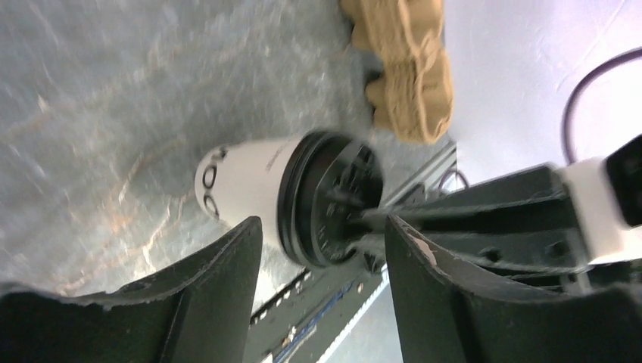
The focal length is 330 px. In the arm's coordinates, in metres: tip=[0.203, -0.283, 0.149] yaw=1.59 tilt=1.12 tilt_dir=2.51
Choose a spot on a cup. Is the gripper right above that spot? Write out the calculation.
Cup: pixel (245, 181)
Going straight down, the gripper lands at: (266, 214)
Gap right in the image ≈ 0.010 m, after correcting for the viewing angle (in raw pixels, the point is left of the landing spot)
Gap up in the image ≈ 0.015 m
Image right, in the arm's axes = (cos(yaw), sin(yaw)) = (cos(1.59), sin(1.59)) = (-0.019, 1.000)
Image up, in the arm's axes = (-sin(yaw), cos(yaw)) = (-1.000, -0.019)
Move = gap right × image right + gap up × image up = 0.010 × (-0.019, 1.000) + 0.015 × (-1.000, -0.019) = (-0.015, 0.010) m
Target = tip + move = (0.203, -0.283) + (-0.015, 0.010) = (0.188, -0.273) m
Length of the move = √((-0.015)² + 0.010²) = 0.018 m
Lined up (within 0.02 m)? 0.018 < 0.02, so yes
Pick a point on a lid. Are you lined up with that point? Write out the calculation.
Lid: pixel (325, 201)
Going straight down, the gripper lands at: (266, 214)
Gap right in the image ≈ 0.025 m
Gap up in the image ≈ 0.006 m
Image right, in the arm's axes = (cos(yaw), sin(yaw)) = (cos(1.59), sin(1.59)) = (-0.019, 1.000)
Image up, in the arm's axes = (-sin(yaw), cos(yaw)) = (-1.000, -0.019)
Move = gap right × image right + gap up × image up = 0.025 × (-0.019, 1.000) + 0.006 × (-1.000, -0.019) = (-0.006, 0.025) m
Target = tip + move = (0.203, -0.283) + (-0.006, 0.025) = (0.197, -0.258) m
Length of the move = √((-0.006)² + 0.025²) = 0.026 m
Lined up (within 0.02 m)? 0.026 ≥ 0.02, so no
